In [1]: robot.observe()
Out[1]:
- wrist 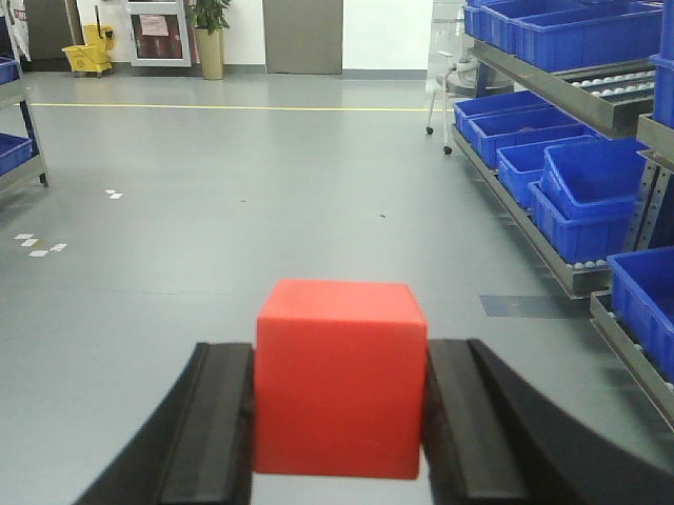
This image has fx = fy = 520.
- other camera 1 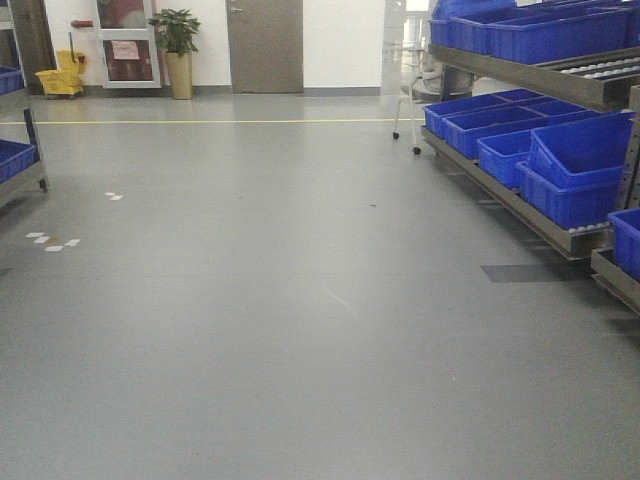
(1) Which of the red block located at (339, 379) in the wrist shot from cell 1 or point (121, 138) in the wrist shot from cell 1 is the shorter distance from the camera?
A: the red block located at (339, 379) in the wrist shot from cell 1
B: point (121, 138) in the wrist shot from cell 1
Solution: A
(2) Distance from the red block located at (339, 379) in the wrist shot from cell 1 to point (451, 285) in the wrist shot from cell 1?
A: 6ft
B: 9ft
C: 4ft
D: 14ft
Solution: A
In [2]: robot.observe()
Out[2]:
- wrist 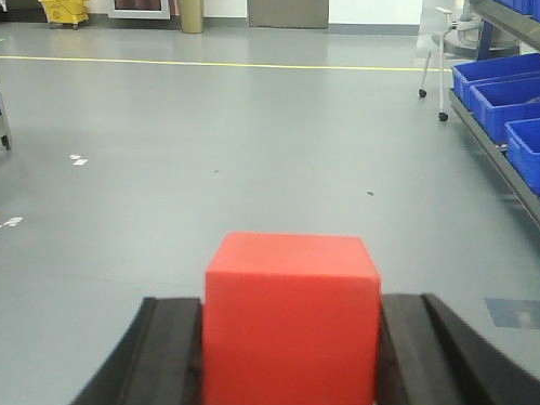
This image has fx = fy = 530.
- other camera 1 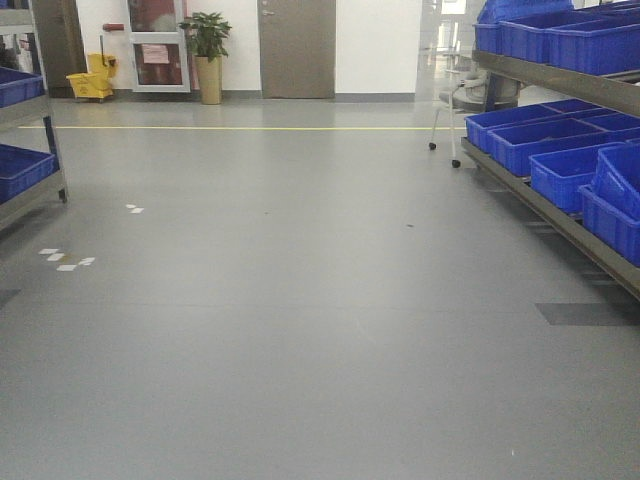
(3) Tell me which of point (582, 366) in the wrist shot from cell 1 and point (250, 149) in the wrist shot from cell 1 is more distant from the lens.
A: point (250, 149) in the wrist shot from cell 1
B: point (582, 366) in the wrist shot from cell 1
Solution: A
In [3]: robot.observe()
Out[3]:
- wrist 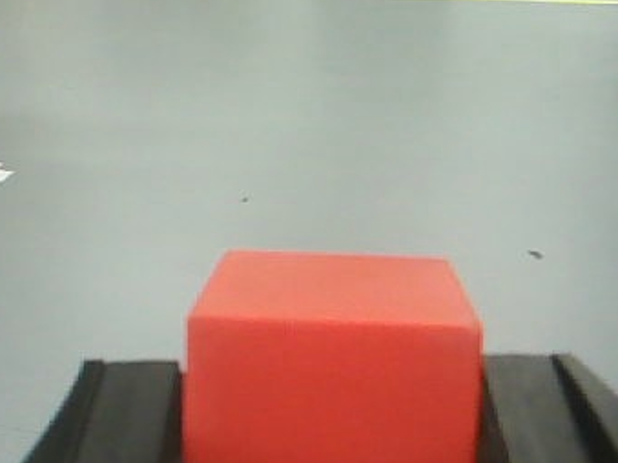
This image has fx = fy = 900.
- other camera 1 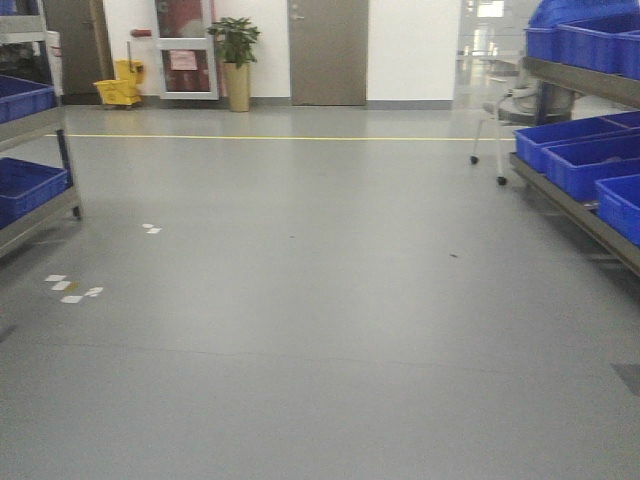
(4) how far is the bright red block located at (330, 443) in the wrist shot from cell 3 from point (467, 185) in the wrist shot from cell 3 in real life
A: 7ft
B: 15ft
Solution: A
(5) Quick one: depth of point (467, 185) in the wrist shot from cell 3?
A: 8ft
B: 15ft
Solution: A
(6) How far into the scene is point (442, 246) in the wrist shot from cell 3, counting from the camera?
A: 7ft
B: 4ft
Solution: A
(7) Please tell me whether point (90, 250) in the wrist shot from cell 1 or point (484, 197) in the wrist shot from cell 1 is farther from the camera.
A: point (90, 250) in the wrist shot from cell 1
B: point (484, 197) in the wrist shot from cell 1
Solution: B
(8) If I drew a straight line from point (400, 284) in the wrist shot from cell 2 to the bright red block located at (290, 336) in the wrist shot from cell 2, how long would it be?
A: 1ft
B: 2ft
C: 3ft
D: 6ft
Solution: D
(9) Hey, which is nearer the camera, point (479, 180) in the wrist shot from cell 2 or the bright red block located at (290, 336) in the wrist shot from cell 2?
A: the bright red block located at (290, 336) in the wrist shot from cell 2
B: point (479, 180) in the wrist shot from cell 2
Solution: A
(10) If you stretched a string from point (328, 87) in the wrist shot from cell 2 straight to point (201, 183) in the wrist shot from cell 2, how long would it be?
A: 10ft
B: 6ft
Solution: B
